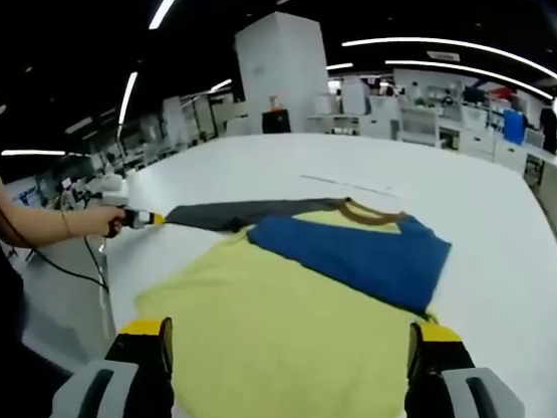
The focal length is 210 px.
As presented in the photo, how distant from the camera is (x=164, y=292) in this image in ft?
0.915

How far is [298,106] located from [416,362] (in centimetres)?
318.6

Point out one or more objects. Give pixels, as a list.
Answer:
- cable (71, 273)
- white table (496, 227)

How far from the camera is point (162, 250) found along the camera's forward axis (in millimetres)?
390

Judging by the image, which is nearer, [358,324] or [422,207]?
[358,324]

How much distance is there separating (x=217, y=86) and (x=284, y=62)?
10.057 feet

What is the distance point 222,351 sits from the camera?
0.189 m

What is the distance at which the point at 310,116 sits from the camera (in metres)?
2.750

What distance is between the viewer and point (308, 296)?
24.0cm

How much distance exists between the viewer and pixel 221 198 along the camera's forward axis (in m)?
0.565

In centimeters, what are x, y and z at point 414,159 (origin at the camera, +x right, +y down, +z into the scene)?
(47.7, -18.5, 62.8)

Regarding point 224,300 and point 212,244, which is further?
point 212,244

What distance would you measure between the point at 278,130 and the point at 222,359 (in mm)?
2930

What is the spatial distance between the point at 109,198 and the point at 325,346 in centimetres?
46.3

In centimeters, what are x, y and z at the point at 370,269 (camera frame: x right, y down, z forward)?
(12.0, 7.8, 25.1)

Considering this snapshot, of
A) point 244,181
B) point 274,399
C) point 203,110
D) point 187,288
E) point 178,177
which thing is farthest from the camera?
point 203,110

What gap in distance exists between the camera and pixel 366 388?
0.126 metres

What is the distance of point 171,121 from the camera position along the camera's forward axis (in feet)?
15.607
